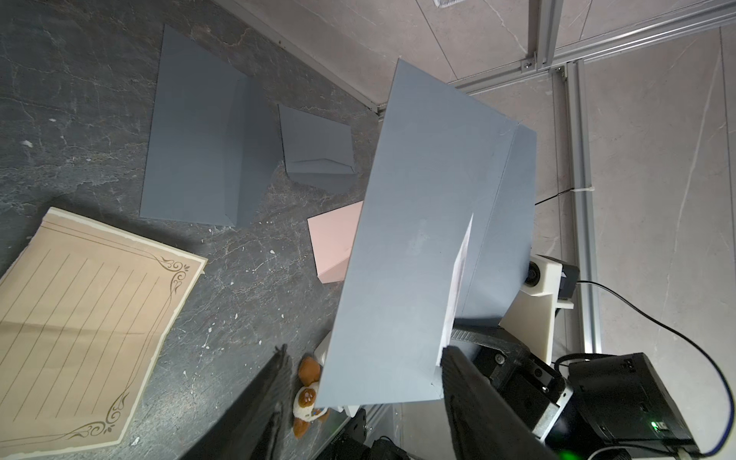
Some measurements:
Prompt: Would the flat envelope at (200,146) need a longer hook than the grey envelope at (418,238) to pull it in to the camera?
Response: yes

Prompt: For a viewer looking at a mirror reflection of this photo, which item sits on the right-hand side, the flat envelope at (200,146) or the grey envelope at (418,238)?
Response: the flat envelope

Prompt: To slide the flat envelope at (200,146) to the horizontal centre of the photo, which way should it move, left or right?
Response: right

Prompt: If the camera focused exactly on the grey envelope at (418,238), would the flat envelope at (200,146) be blurred because it lies behind the focus or in front of the focus?
Response: behind the focus

